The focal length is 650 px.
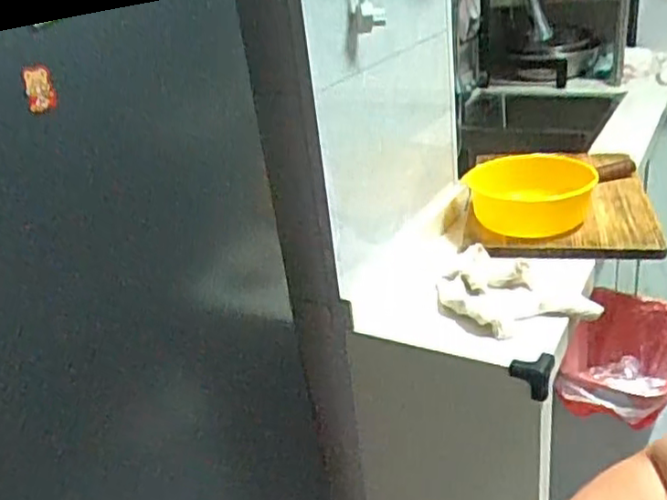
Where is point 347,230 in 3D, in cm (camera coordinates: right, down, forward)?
(2.3, -3.2, 108.2)

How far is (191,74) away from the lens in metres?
0.791

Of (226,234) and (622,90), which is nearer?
(226,234)

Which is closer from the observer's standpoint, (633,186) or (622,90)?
(633,186)

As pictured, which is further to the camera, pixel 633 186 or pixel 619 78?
pixel 619 78

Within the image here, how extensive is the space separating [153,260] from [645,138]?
5.430ft

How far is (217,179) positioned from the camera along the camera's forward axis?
87.3 cm

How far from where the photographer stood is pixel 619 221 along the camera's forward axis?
1.066 metres

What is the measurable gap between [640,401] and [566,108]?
53.70 inches

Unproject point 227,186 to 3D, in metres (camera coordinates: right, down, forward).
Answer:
(-0.141, -0.085, 0.874)

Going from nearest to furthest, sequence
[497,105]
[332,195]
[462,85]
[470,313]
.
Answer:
1. [470,313]
2. [332,195]
3. [462,85]
4. [497,105]

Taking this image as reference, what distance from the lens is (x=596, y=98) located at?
80.94 inches

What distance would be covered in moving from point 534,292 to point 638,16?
5.313ft

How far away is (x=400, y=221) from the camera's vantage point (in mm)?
1134

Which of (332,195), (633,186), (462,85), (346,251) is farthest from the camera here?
(462,85)

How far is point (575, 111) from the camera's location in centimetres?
205.0

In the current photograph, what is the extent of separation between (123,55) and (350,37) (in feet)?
0.943

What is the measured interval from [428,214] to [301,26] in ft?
1.638

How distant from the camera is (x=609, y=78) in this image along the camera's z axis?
2179mm

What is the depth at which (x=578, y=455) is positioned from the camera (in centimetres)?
99.0

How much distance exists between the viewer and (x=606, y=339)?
3.527 ft

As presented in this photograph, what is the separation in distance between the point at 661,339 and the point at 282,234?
0.671 m

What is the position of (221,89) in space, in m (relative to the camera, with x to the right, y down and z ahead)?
(-0.134, -0.193, 0.786)
